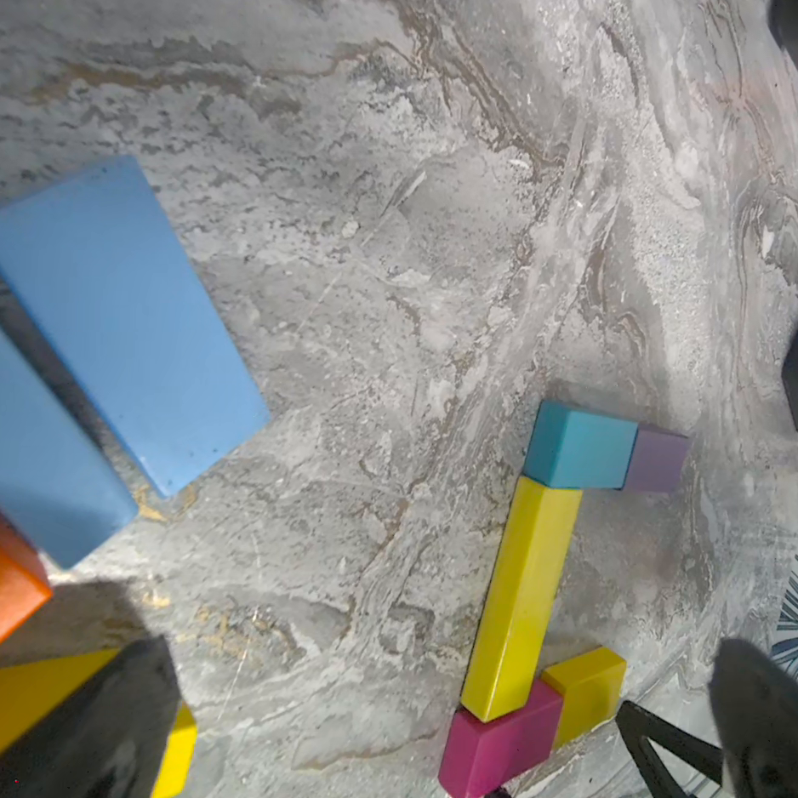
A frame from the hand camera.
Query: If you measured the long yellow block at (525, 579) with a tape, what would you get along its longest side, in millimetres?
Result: 89 mm
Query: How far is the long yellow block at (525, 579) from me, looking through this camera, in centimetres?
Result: 22.1 cm
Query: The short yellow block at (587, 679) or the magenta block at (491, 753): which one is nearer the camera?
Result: the magenta block
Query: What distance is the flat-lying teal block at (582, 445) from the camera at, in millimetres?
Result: 230 mm
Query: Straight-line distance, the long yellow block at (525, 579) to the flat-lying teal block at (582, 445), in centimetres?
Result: 5.4 cm
